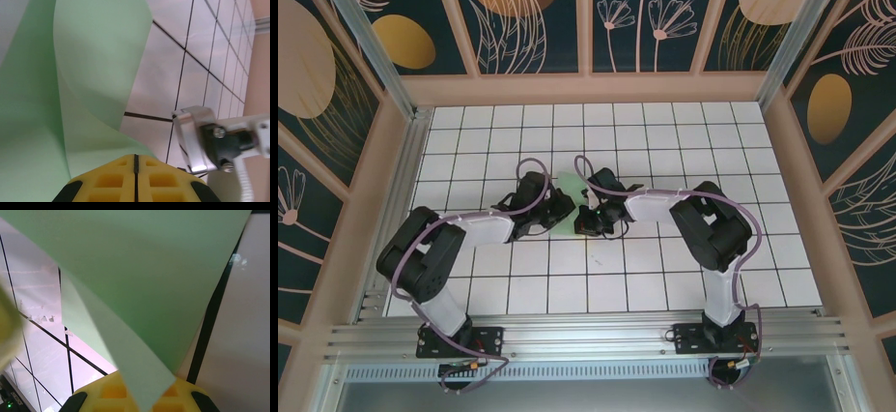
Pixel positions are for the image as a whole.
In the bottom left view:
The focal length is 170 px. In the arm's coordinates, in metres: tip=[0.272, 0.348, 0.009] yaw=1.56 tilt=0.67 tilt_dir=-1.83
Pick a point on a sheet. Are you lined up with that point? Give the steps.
Sheet: at (139, 273)
Spot straight below the gripper: (139, 373)
Gap right in the image ≈ 0.003 m
Gap up in the image ≈ 0.055 m
Image right, in the arm's axes = (cos(yaw), sin(yaw)) = (cos(1.56), sin(1.56)) = (0.011, 1.000)
Image up, in the arm's axes = (-sin(yaw), cos(yaw)) = (-1.000, 0.011)
Move = gap right × image right + gap up × image up = 0.003 × (0.011, 1.000) + 0.055 × (-1.000, 0.011) = (-0.055, 0.004) m
New position = tip + move = (0.272, 0.348) + (-0.055, 0.004) = (0.217, 0.352) m
Length of the move = √((-0.055)² + 0.004²) = 0.055 m
Lined up (within 0.02 m)? 0.055 ≥ 0.02, so no
